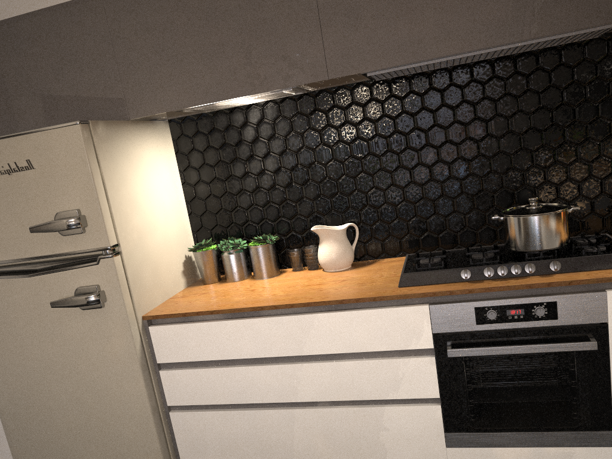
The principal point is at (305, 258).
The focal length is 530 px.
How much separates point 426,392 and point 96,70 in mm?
1940

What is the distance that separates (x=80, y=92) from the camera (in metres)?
2.35

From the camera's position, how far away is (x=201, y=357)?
2.24 metres

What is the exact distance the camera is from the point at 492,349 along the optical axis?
6.21 feet

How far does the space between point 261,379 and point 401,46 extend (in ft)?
4.66

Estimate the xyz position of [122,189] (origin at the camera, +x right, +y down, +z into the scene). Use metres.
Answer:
(-0.77, -0.29, 2.23)

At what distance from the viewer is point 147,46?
2228mm

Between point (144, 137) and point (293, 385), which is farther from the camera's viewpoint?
point (144, 137)

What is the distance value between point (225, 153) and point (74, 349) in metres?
1.14

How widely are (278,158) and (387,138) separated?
0.53 m

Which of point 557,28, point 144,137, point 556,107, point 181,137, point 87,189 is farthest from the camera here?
point 181,137

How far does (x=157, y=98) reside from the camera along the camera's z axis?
2273mm

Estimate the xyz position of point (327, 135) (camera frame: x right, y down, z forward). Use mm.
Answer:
(102, -574, 2475)

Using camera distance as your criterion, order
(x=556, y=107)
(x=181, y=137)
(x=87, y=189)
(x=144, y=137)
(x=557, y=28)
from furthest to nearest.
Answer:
(x=181, y=137), (x=144, y=137), (x=556, y=107), (x=87, y=189), (x=557, y=28)

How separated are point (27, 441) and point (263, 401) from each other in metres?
1.18

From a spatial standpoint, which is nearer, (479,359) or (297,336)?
(479,359)

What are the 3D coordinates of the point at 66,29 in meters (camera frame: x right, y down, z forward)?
(-1.04, -0.99, 2.30)

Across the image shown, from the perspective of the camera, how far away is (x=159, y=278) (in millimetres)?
2425

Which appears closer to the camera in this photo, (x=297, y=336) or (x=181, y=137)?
(x=297, y=336)

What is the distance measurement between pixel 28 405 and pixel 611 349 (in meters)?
2.41

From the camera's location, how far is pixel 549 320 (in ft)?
6.08

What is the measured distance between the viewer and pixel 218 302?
2.28m

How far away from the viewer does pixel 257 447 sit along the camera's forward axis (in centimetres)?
228
